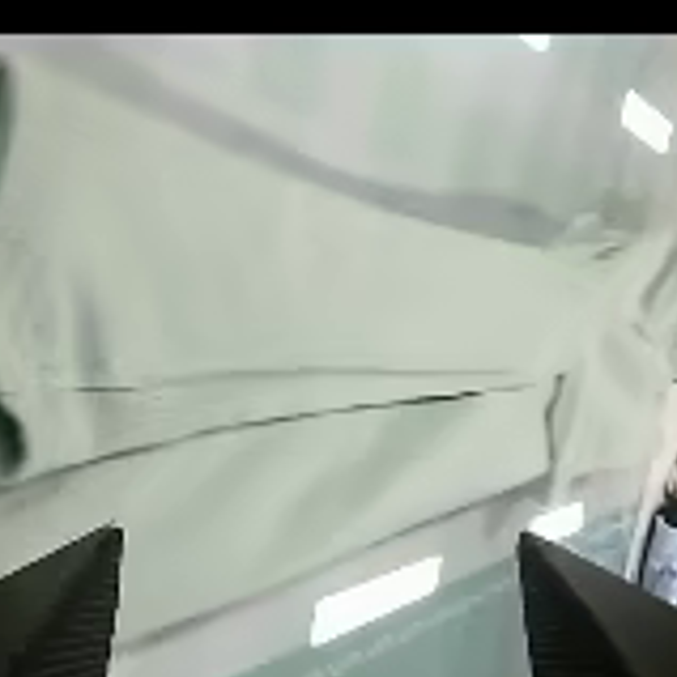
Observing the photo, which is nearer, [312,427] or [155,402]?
[155,402]

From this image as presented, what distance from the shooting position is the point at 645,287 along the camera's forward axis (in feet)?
2.504

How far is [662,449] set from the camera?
3.084 ft

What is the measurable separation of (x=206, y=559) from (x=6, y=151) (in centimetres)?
15.8

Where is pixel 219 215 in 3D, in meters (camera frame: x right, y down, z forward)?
(-0.035, -0.036, 0.303)

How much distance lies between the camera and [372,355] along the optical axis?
0.407 metres

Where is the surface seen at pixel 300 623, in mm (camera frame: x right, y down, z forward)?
(-15, 113, 400)

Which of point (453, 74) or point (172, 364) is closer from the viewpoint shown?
point (172, 364)

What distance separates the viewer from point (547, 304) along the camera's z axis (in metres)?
0.578

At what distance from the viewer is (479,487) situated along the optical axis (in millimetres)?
542

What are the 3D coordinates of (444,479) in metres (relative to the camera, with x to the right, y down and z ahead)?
(0.052, 0.069, 0.499)

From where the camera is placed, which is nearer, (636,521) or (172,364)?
(172,364)

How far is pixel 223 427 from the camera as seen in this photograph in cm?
32.9

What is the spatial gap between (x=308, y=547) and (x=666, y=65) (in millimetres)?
454

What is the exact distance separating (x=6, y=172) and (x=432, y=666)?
389 millimetres

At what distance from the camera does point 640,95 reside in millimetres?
652

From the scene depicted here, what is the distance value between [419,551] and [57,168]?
11.89 inches

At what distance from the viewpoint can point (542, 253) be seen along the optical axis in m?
0.555

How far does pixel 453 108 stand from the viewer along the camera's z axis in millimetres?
422

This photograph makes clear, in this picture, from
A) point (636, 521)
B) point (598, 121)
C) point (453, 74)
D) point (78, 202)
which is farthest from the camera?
point (636, 521)

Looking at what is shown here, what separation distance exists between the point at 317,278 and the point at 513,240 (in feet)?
0.598

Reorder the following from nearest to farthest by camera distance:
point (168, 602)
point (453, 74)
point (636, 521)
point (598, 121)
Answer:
point (168, 602)
point (453, 74)
point (598, 121)
point (636, 521)

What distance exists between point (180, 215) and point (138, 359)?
42mm
